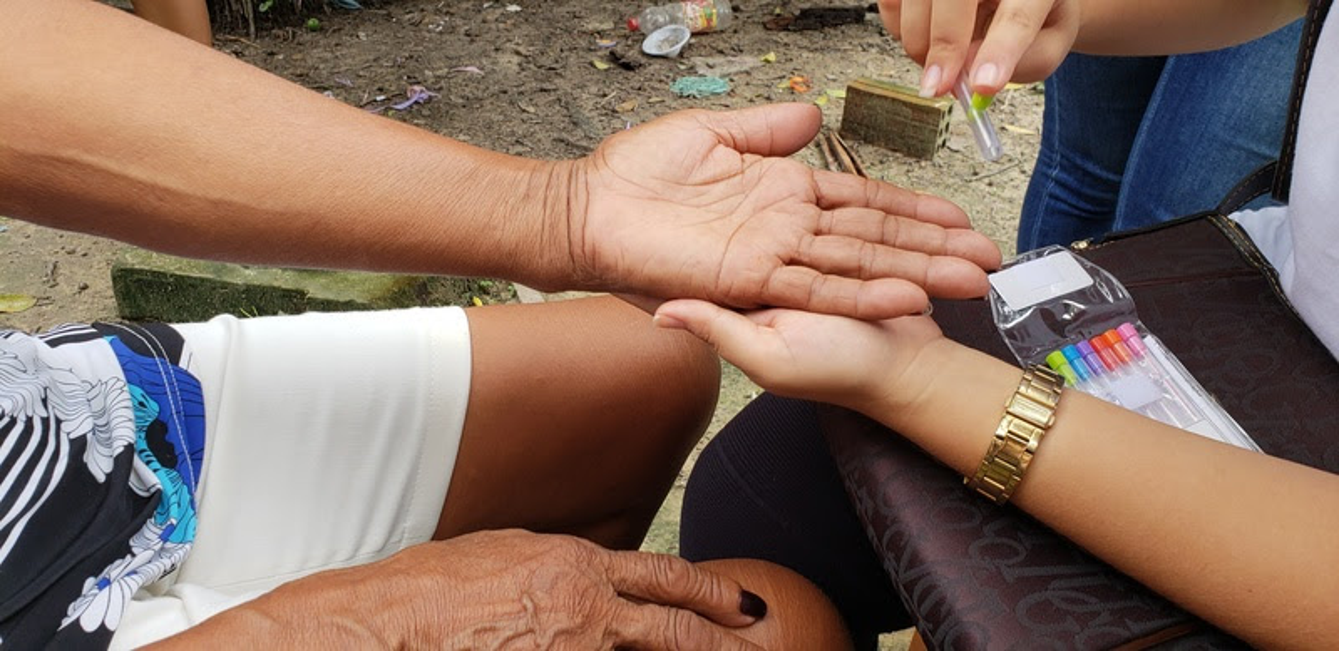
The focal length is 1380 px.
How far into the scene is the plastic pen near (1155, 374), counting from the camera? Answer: 580 mm
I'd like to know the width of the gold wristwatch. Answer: 17 mm
